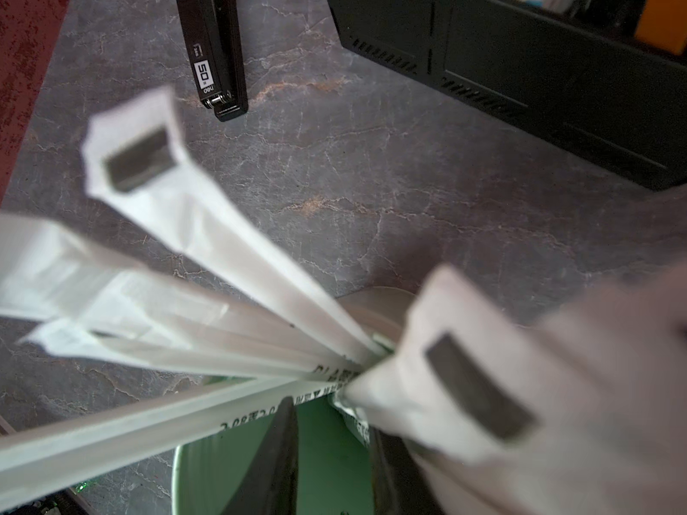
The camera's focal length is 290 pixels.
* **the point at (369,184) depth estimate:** 9 in
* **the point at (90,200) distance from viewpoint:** 12 in
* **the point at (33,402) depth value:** 13 in
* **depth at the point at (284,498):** 3 in
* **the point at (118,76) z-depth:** 12 in
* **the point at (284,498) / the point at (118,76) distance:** 16 in
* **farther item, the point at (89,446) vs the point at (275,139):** The point at (275,139)
